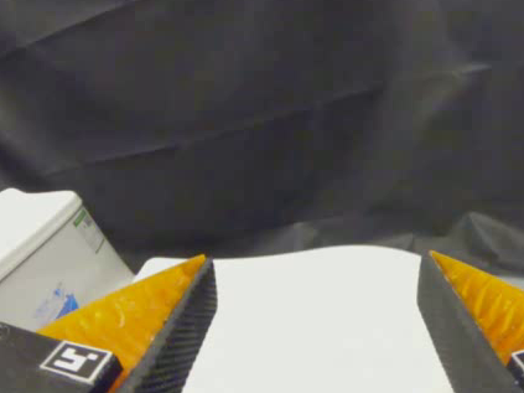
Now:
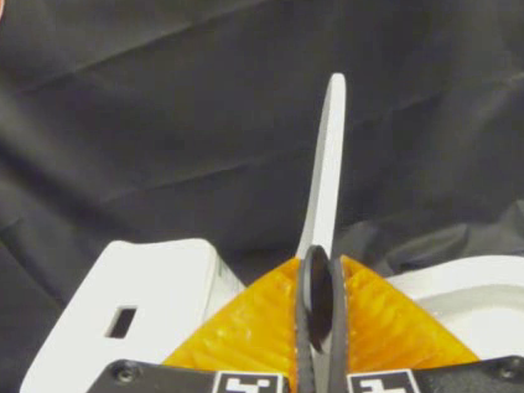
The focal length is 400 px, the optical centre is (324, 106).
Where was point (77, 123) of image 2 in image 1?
[28, 96]
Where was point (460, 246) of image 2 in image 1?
hidden
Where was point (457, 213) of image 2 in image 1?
[397, 220]
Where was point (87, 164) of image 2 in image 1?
[35, 137]
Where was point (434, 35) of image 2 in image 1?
[365, 21]
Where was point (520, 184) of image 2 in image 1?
[472, 193]
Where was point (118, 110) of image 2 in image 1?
[62, 86]
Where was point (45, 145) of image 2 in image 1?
[2, 116]
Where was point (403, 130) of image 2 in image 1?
[332, 123]
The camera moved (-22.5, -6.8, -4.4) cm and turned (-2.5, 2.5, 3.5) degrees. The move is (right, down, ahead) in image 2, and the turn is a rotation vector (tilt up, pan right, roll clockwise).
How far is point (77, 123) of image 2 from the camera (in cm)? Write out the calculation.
Same point in image 1: (28, 96)
Lens distortion: too large to triangulate
Depth by eye ≈ 90.4 cm
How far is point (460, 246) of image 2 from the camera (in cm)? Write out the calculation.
Same point in image 1: hidden, so can't triangulate
Depth by eye ≈ 112.8 cm
